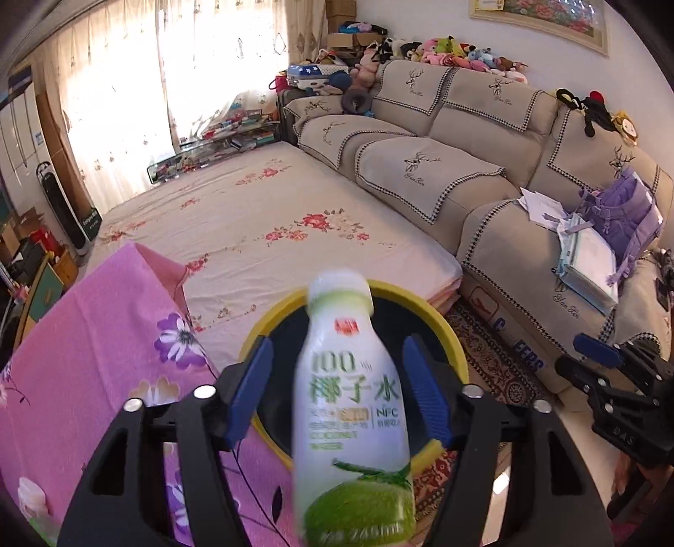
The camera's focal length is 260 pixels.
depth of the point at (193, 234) 1.19 m
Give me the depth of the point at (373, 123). 1.48 m
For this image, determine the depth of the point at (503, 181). 0.99 m
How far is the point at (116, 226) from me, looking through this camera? 1.37 m
